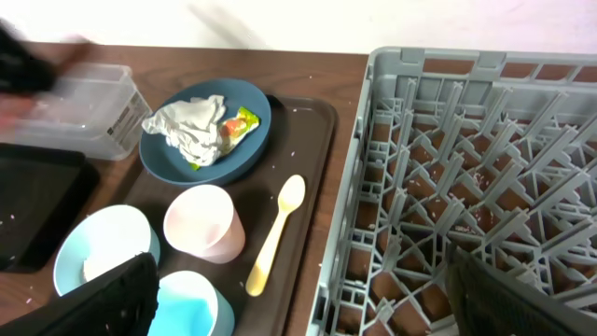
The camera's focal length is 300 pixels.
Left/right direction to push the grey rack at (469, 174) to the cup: left.
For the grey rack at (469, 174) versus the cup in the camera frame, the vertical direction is up.
